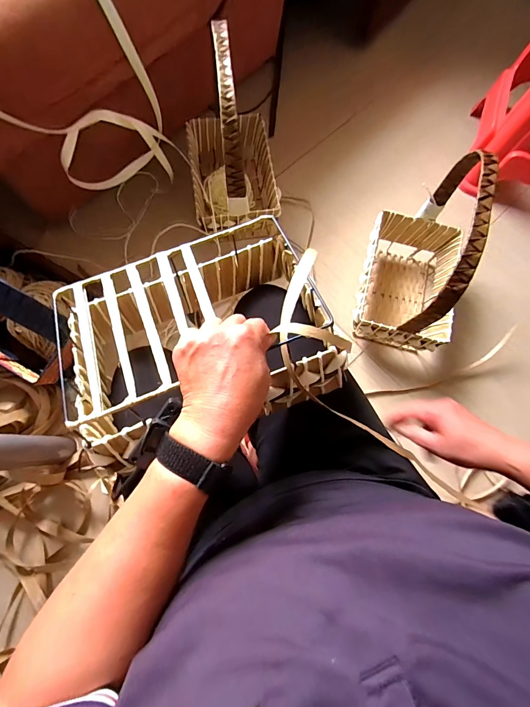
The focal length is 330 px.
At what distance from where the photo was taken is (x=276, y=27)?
118.7cm

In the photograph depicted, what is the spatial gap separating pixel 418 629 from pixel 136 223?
3.732 ft

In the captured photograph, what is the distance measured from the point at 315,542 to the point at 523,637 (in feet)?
0.393

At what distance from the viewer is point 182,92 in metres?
1.134

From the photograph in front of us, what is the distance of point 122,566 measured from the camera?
236 millimetres

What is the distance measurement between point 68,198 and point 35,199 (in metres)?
0.088

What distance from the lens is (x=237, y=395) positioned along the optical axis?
0.877ft

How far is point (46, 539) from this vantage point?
0.818 meters

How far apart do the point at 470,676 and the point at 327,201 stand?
3.904ft

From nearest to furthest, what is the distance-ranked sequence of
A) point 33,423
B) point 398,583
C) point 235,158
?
point 398,583 → point 235,158 → point 33,423

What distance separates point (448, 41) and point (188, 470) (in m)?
1.821

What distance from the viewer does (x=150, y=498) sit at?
0.251 meters

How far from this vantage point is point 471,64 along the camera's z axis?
4.023 ft

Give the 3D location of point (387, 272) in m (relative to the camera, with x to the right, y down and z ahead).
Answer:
(0.380, -0.250, 1.036)

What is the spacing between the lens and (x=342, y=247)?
1.052 meters

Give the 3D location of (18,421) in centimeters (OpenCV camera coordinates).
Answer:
(-60.0, 16.5, 81.6)

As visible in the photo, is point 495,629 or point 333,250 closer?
point 495,629

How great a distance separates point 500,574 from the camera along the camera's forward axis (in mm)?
207

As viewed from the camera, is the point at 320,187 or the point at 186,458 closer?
the point at 186,458

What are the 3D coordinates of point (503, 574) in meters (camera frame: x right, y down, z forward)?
(0.147, 0.136, 0.206)

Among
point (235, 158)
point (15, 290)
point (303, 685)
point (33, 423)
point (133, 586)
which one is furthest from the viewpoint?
point (33, 423)

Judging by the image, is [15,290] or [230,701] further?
[15,290]

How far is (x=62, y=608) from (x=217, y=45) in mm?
946
